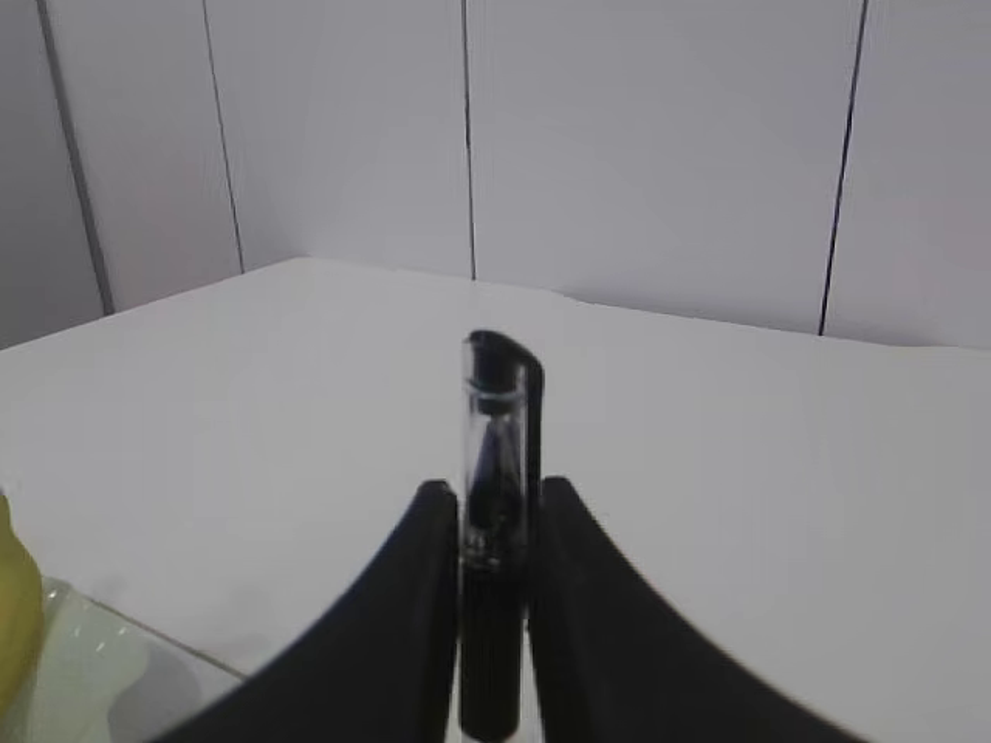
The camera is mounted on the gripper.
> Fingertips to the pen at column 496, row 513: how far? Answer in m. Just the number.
0.013
